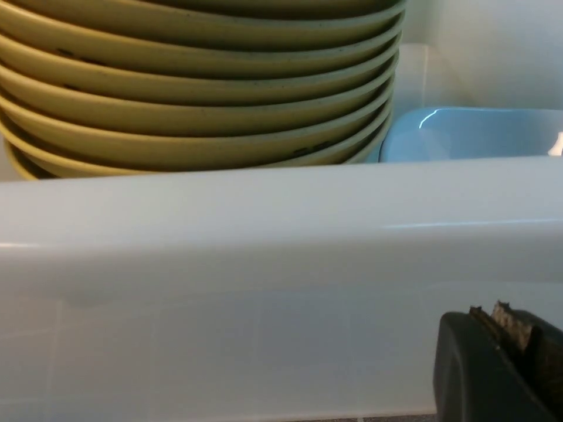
Q: I'd like the distance from the camera to the point at (x=360, y=321). Use a full sentence.
A: The estimated depth of the point at (x=360, y=321) from the camera is 13.7 cm.
Q: Depth check: which is nearer the camera, the point at (x=278, y=171) or the bowls at pixel (x=187, y=88)? Use a full sentence.
A: Between the point at (x=278, y=171) and the bowls at pixel (x=187, y=88), the one more in the foreground is the point at (x=278, y=171).
Q: Work out how far the bowls at pixel (x=187, y=88) is from the point at (x=360, y=321). Use a full sentence.
A: The point at (x=360, y=321) lies at a distance from the bowls at pixel (x=187, y=88) of about 10.2 cm.
Q: What's the depth of the point at (x=331, y=24) in this frame? Use a full sentence.
A: The distance between the lens and the point at (x=331, y=24) is 19.0 cm.
Q: What is the depth value of the point at (x=268, y=21)? Use a full sentence.
A: The range from the camera to the point at (x=268, y=21) is 17.9 cm.
